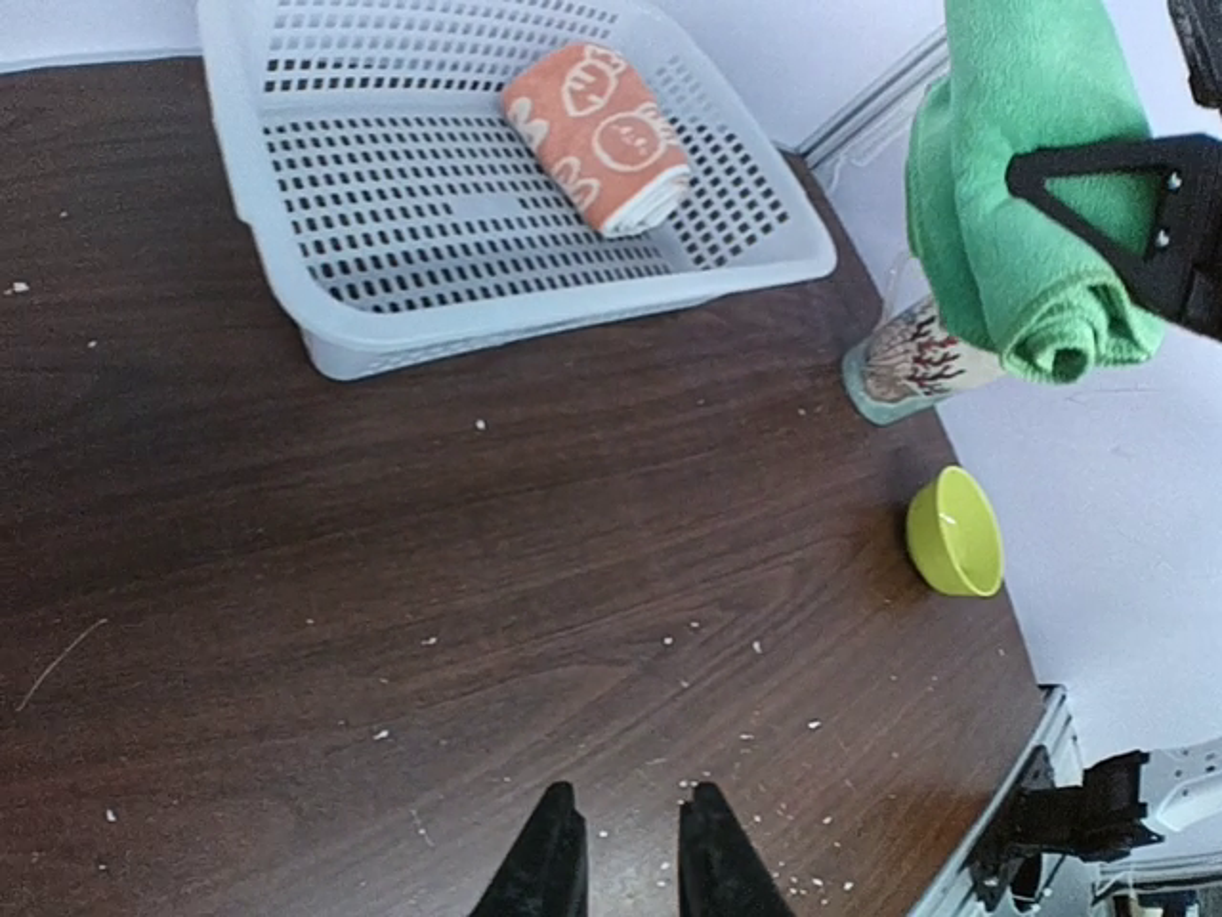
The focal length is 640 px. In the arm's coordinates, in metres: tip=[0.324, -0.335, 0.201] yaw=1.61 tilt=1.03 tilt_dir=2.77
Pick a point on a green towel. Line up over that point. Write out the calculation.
Green towel: pixel (1024, 291)
Spot straight below the gripper: (380, 782)
Error right in the image ≈ 0.122 m
Error up in the image ≈ 0.143 m
Image right, in the arm's axes = (cos(yaw), sin(yaw)) = (cos(1.61), sin(1.61)) = (-0.039, 0.999)
Image up, in the arm's axes = (-sin(yaw), cos(yaw)) = (-0.999, -0.039)
Move = error right × image right + error up × image up = 0.122 × (-0.039, 0.999) + 0.143 × (-0.999, -0.039) = (-0.148, 0.116) m
Target = tip + move = (0.324, -0.335) + (-0.148, 0.116) = (0.176, -0.219) m
Distance to move = √((-0.148)² + 0.116²) = 0.188 m
Lined up before the move (within 0.02 m)? 0.188 ≥ 0.02, so no
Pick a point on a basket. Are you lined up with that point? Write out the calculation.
Basket: pixel (417, 239)
Spot straight below the gripper: (380, 782)
Error right in the image ≈ -0.033 m, after correcting for the viewing angle (in raw pixels, the point is right of the landing spot)
Error up in the image ≈ 0.277 m
Image right, in the arm's axes = (cos(yaw), sin(yaw)) = (cos(1.61), sin(1.61)) = (-0.039, 0.999)
Image up, in the arm's axes = (-sin(yaw), cos(yaw)) = (-0.999, -0.039)
Move = error right × image right + error up × image up = -0.033 × (-0.039, 0.999) + 0.277 × (-0.999, -0.039) = (-0.275, -0.044) m
Target = tip + move = (0.324, -0.335) + (-0.275, -0.044) = (0.049, -0.379) m
Distance to move = √((-0.275)² + (-0.044)²) = 0.278 m
Lined up (within 0.02 m)? 0.278 ≥ 0.02, so no
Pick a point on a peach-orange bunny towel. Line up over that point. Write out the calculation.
Peach-orange bunny towel: pixel (583, 109)
Spot straight below the gripper: (380, 782)
Error right in the image ≈ 0.036 m
Error up in the image ≈ 0.397 m
Image right, in the arm's axes = (cos(yaw), sin(yaw)) = (cos(1.61), sin(1.61)) = (-0.039, 0.999)
Image up, in the arm's axes = (-sin(yaw), cos(yaw)) = (-0.999, -0.039)
Move = error right × image right + error up × image up = 0.036 × (-0.039, 0.999) + 0.397 × (-0.999, -0.039) = (-0.398, 0.020) m
Target = tip + move = (0.324, -0.335) + (-0.398, 0.020) = (-0.074, -0.315) m
Distance to move = √((-0.398)² + 0.020²) = 0.399 m
Lined up before the move (within 0.02 m)? 0.399 ≥ 0.02, so no
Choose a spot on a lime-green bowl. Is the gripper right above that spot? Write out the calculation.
Lime-green bowl: pixel (948, 558)
Spot straight below the gripper: (380, 782)
Error right in the image ≈ 0.379 m
Error up in the image ≈ 0.159 m
Image right, in the arm's axes = (cos(yaw), sin(yaw)) = (cos(1.61), sin(1.61)) = (-0.039, 0.999)
Image up, in the arm's axes = (-sin(yaw), cos(yaw)) = (-0.999, -0.039)
Move = error right × image right + error up × image up = 0.379 × (-0.039, 0.999) + 0.159 × (-0.999, -0.039) = (-0.174, 0.372) m
Target = tip + move = (0.324, -0.335) + (-0.174, 0.372) = (0.150, 0.037) m
Distance to move = √((-0.174)² + 0.372²) = 0.411 m
Lined up (within 0.02 m)? 0.411 ≥ 0.02, so no
